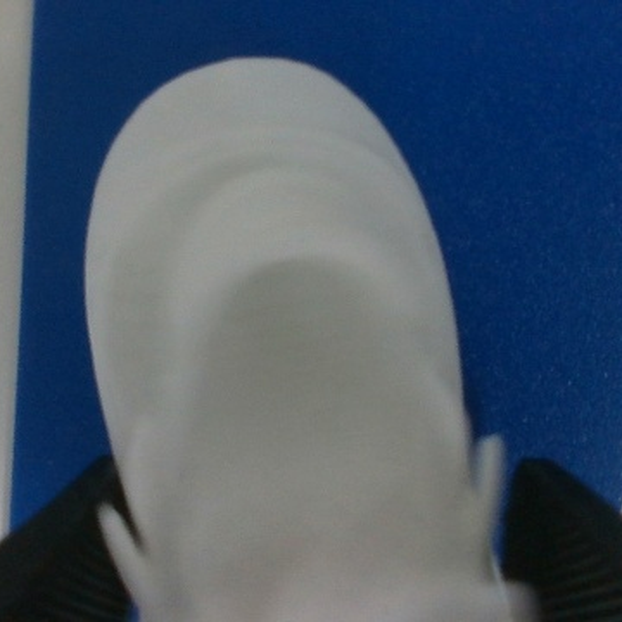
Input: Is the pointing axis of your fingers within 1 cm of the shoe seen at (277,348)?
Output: no
